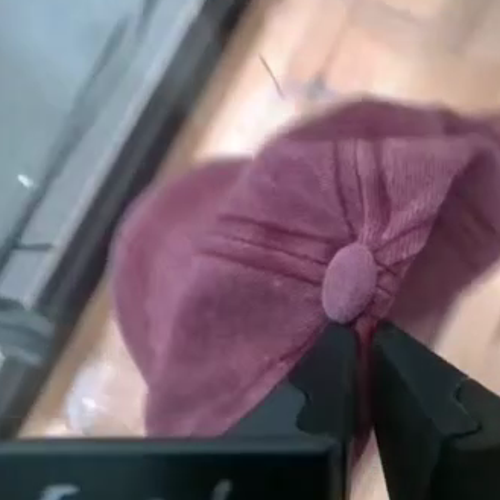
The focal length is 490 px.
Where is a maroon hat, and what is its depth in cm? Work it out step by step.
Pixel: (327, 284)
Endpoints: (278, 136), (368, 343)
Span in pixels = √((368 − 278)² + (343 − 136)²) = 226 px
Physical span ≈ 5.1 cm
Distance from the camera = focal length × physical span ÷ span in pixels = 490 × 5.1 ÷ 226 = 11.1 cm
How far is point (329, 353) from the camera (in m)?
0.086
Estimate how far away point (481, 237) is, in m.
0.118
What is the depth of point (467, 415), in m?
0.064
